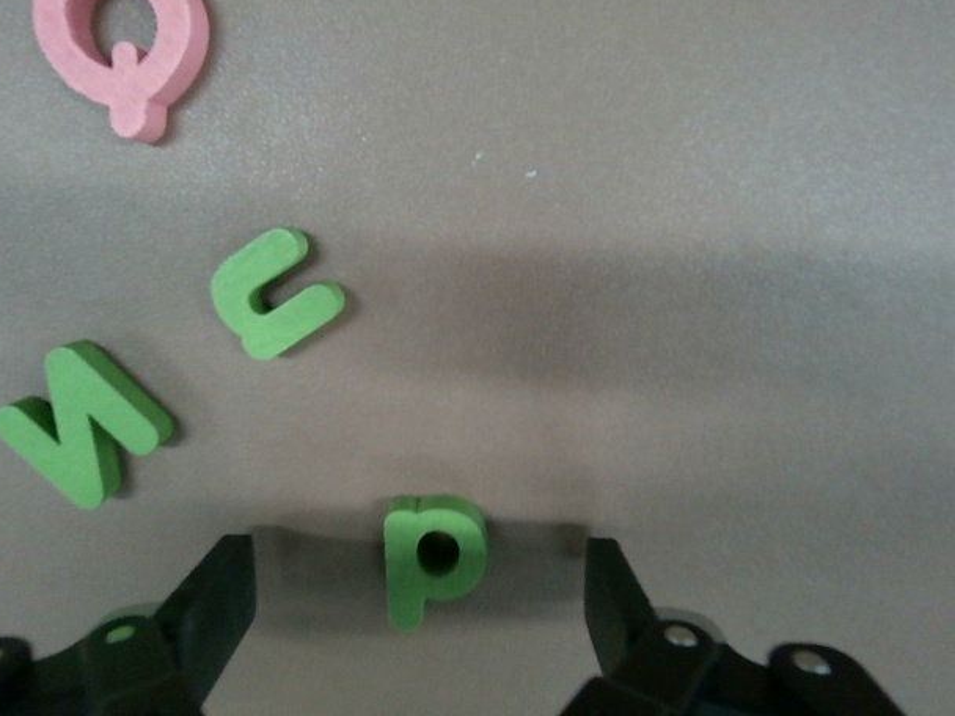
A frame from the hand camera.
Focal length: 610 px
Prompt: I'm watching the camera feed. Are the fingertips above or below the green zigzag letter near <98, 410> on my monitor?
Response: below

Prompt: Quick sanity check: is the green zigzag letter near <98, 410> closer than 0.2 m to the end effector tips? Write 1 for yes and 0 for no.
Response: 1

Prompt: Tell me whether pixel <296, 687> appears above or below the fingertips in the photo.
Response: below

